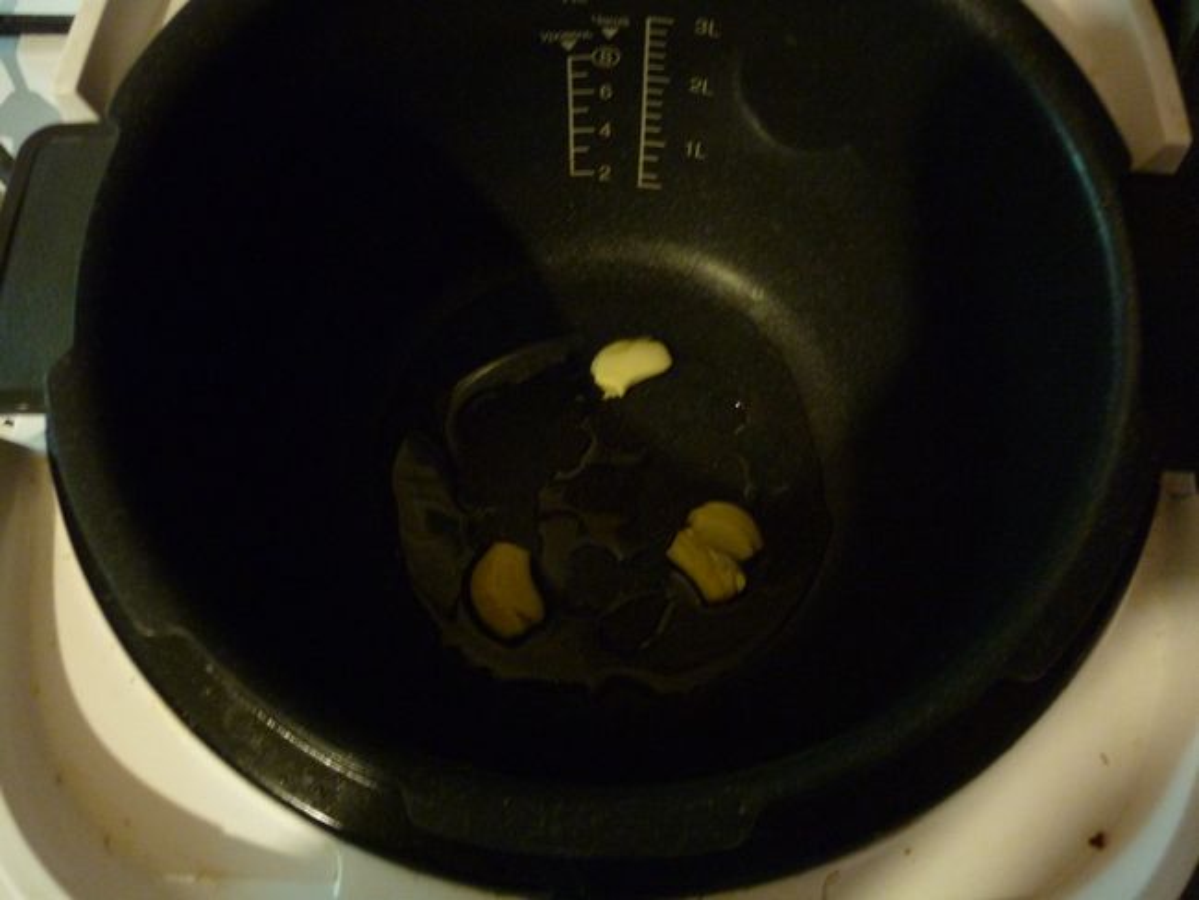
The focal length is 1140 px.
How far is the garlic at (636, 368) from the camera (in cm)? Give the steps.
Edge pixels: (594, 383), (664, 344)
Actual size ≈ 2.8 cm
Size in the image = √((664 - 594)² + (383 - 344)²) = 80 px
Depth = focal length × actual size / size in the image = 1140 × 2.8 / 80 = 39.9 cm
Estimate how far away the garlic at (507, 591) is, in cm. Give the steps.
Edge pixels: (506, 542), (506, 640)
Actual size ≈ 3.2 cm
Size in the image = 640 - 542 = 98 px
Depth = focal length × actual size / size in the image = 1140 × 3.2 / 98 = 37.2 cm
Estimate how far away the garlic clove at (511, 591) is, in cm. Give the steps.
Edge pixels: (506, 542), (506, 640)
Actual size ≈ 3.2 cm
Size in the image = 640 - 542 = 98 px
Depth = focal length × actual size / size in the image = 1140 × 3.2 / 98 = 37.2 cm
